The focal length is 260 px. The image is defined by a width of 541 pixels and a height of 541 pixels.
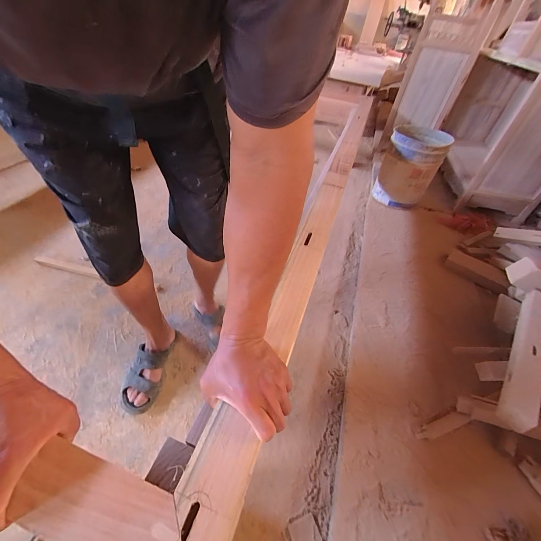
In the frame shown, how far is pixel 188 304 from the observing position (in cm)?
100.7

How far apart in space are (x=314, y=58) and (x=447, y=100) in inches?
100.30

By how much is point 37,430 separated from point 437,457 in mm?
815

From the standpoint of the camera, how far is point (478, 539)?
1.801 feet

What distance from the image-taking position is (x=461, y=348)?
2.614ft

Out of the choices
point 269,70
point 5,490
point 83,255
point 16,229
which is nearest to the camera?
point 269,70

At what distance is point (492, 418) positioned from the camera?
63.4cm

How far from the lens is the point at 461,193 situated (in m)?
1.686

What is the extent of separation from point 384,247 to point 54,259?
4.981 ft

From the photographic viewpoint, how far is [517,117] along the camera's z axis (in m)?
1.346

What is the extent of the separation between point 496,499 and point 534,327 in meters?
0.450

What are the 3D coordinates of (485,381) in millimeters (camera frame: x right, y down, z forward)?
(576, 297, 703)

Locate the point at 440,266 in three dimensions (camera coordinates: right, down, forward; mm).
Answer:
(815, -18, 1255)

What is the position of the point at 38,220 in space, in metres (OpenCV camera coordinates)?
(-1.176, -0.254, 1.329)

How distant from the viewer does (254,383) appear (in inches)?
12.86

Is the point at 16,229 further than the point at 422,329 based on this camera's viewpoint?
Yes

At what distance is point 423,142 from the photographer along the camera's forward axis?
1386 mm

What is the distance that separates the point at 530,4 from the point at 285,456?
7.969 feet

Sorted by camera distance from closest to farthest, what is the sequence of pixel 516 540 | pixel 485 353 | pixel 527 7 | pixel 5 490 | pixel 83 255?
pixel 5 490, pixel 516 540, pixel 485 353, pixel 83 255, pixel 527 7

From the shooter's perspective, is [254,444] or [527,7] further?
[527,7]

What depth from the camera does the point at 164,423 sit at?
0.728 metres

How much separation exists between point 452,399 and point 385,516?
357mm

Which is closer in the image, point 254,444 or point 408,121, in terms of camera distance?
point 254,444
